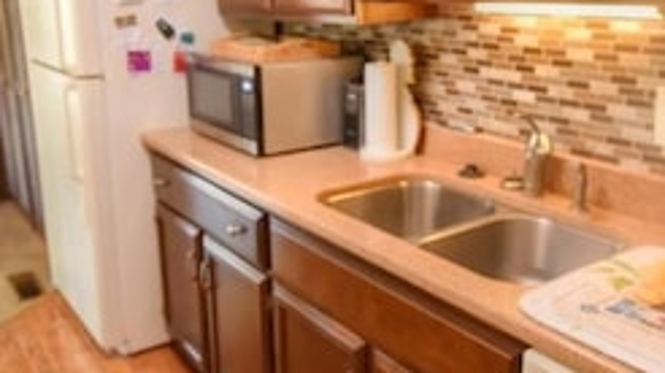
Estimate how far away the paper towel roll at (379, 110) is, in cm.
211.3
